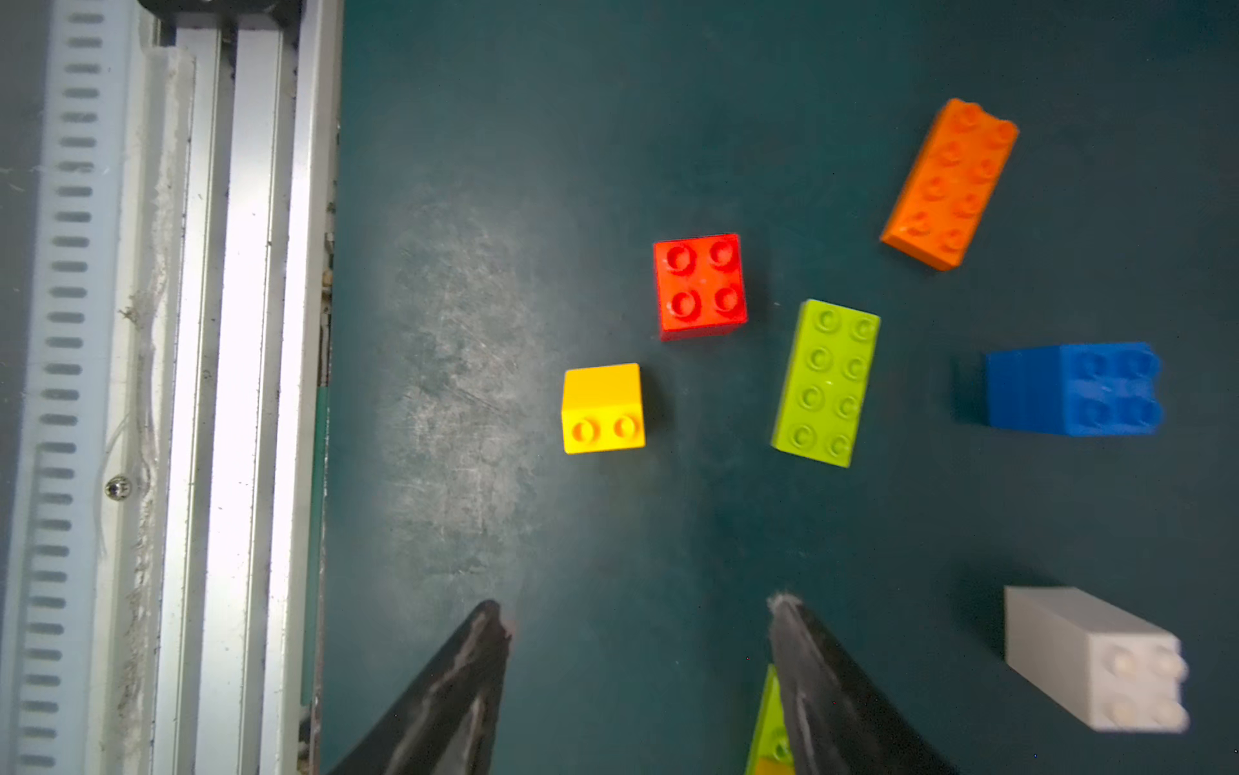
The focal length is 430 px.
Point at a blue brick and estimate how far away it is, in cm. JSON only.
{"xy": [1068, 389], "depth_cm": 16.0}
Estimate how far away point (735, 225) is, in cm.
20.5
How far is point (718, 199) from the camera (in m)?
0.206
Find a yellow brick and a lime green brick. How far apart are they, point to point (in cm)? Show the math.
Yellow brick: pixel (604, 418), depth ≈ 17.2 cm
Lime green brick: pixel (836, 332), depth ≈ 19.2 cm
Difference in the image plane ≈ 10.7 cm
Depth difference = 19.2 − 17.2 = 2.0 cm
Total distance = √(difference in the image plane² + depth difference²) = √(10.7² + 2.0²) = 10.9 cm
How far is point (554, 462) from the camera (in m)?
0.201
